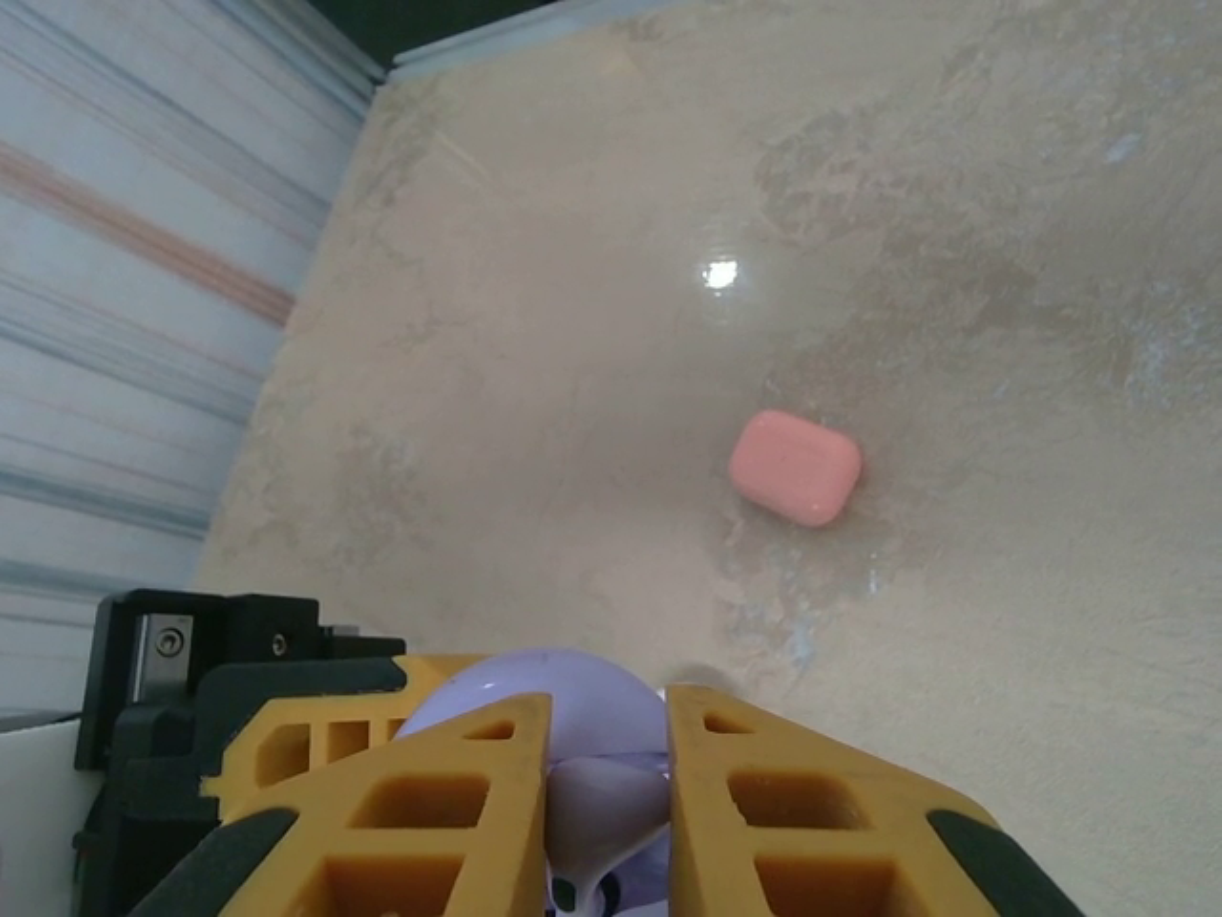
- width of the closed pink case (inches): 2.4
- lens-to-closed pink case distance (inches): 13.5
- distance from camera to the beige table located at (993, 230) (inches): 13.5
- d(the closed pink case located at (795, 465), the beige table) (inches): 5.6
